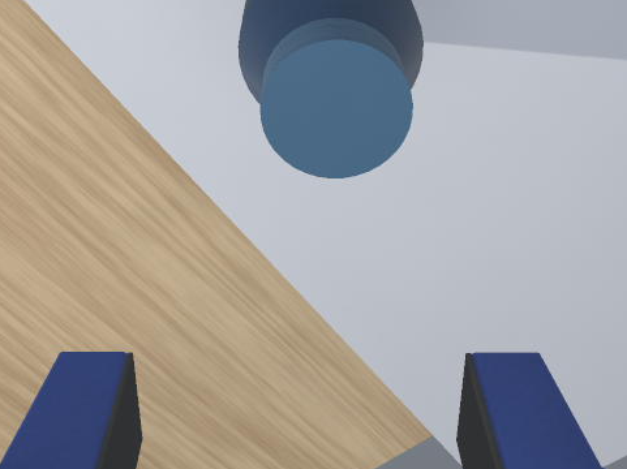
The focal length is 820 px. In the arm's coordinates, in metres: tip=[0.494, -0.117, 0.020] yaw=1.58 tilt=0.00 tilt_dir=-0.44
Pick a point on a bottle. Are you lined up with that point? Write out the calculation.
Bottle: pixel (330, 41)
Where the gripper would land: (299, 132)
Gap right in the picture ≈ 0.006 m
Gap up in the picture ≈ 0.030 m
Picture right, in the arm's axes = (cos(yaw), sin(yaw)) = (cos(1.58), sin(1.58)) = (-0.009, 1.000)
Picture up, in the arm's axes = (-sin(yaw), cos(yaw)) = (-1.000, -0.009)
Move = gap right * picture right + gap up * picture up = 0.006 * (-0.009, 1.000) + 0.030 * (-1.000, -0.009) = (-0.030, 0.006) m
Target = tip + move = (0.494, -0.117) + (-0.030, 0.006) = (0.464, -0.111) m
Distance to move = sqrt((-0.030)^2 + 0.006^2) = 0.031 m
Lined up (within 0.02 m)? 0.031 >= 0.02, so no
